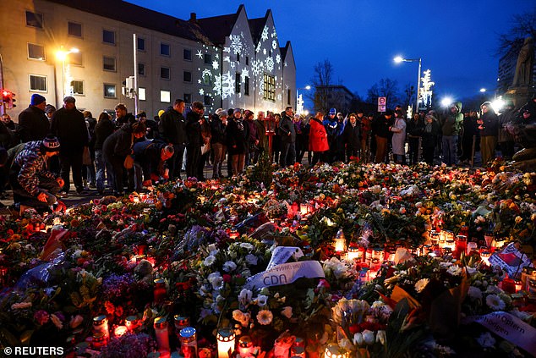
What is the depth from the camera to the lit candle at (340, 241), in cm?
445.7
